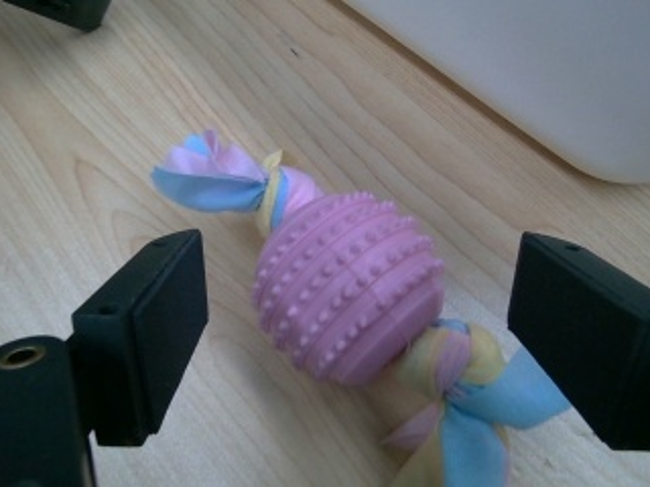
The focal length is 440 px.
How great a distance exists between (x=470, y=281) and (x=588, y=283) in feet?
0.306

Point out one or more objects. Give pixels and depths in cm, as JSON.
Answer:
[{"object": "pink knobbly ball toy", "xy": [350, 287], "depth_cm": 10.9}]

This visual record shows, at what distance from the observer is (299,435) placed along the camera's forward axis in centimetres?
14.8

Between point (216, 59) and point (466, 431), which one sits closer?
point (466, 431)

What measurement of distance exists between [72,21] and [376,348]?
0.649ft

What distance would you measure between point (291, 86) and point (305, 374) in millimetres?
125

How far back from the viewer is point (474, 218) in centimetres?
17.7

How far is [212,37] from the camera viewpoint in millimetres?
209

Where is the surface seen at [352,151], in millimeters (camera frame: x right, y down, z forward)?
(12, -39, 188)

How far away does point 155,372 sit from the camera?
71mm

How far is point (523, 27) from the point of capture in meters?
0.147

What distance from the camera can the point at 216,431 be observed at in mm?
148

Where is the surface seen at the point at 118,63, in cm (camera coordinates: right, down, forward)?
(-9.6, -8.3, 20.3)

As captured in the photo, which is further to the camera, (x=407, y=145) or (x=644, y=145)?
(x=407, y=145)

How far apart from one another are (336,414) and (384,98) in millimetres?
134

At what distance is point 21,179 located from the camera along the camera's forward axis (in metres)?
0.181

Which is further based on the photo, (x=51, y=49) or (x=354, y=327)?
(x=51, y=49)

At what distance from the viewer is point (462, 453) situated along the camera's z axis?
12.0 centimetres
